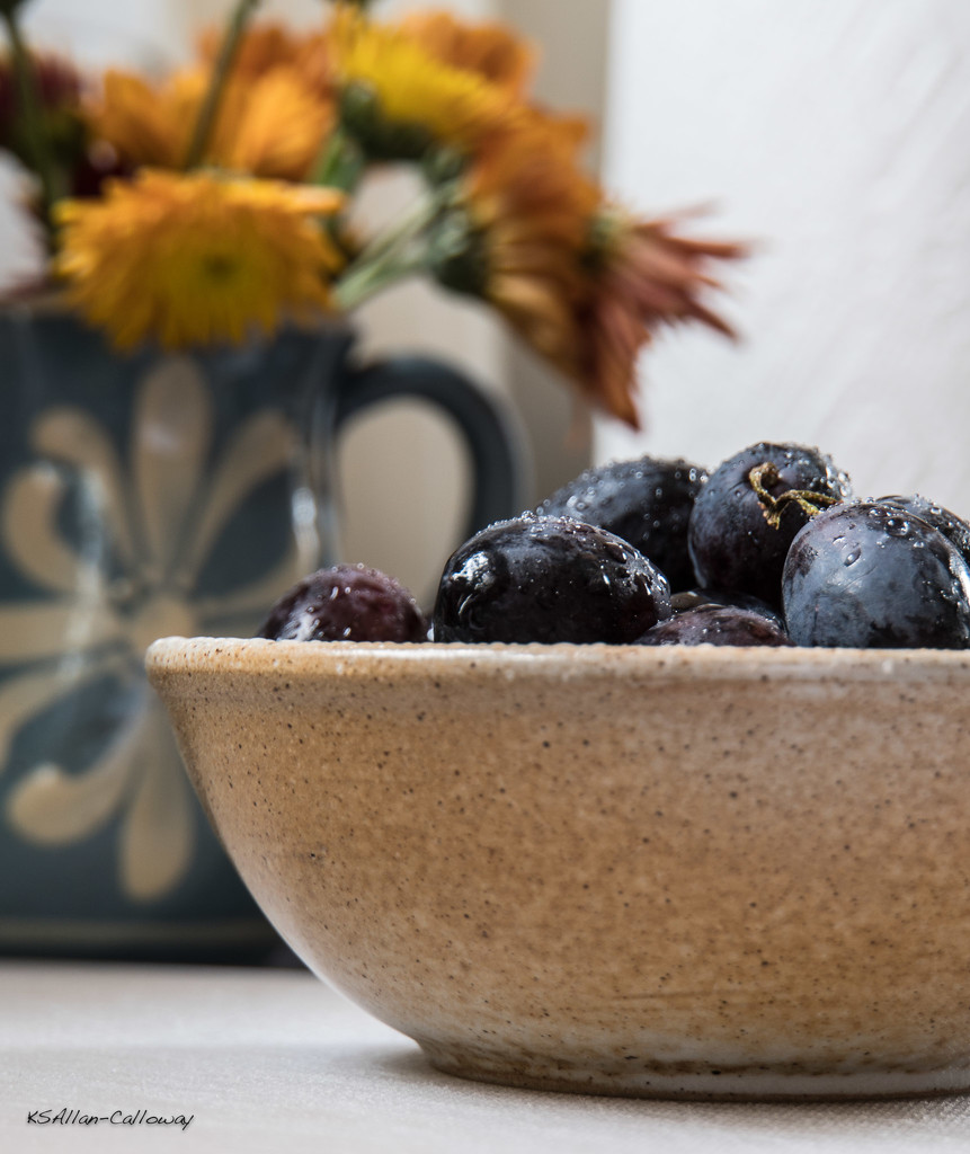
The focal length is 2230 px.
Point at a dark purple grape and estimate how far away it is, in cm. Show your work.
Position in the image: (546, 585)
Edges: (438, 587), (667, 585)
Span in the image = √((667 − 438)² + (587 − 585)²) = 229 px
Actual span ≈ 3.6 cm
Distance = focal length × actual span / span in the image = 2230 × 3.6 / 229 = 35.1 cm
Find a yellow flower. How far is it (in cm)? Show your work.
Position in the image: (195, 257)
Edges: (56, 265), (334, 248)
Span in the image = √((334 − 56)² + (265 − 248)²) = 279 px
Actual span ≈ 6.3 cm
Distance = focal length × actual span / span in the image = 2230 × 6.3 / 279 = 50.4 cm
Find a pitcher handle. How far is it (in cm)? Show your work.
Position in the image: (465, 413)
Edges: (375, 362), (523, 486)
Span in the image = √((523 − 375)² + (486 − 362)²) = 193 px
Actual span ≈ 4.9 cm
Distance = focal length × actual span / span in the image = 2230 × 4.9 / 193 = 56.6 cm
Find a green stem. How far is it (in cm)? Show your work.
Position in the image: (389, 255)
Edges: (339, 304), (445, 194)
Span in the image = √((445 − 339)² + (304 − 194)²) = 153 px
Actual span ≈ 3.9 cm
Distance = focal length × actual span / span in the image = 2230 × 3.9 / 153 = 56.8 cm
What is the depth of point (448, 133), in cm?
55.2
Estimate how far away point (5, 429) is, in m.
0.517
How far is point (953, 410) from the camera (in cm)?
55.9
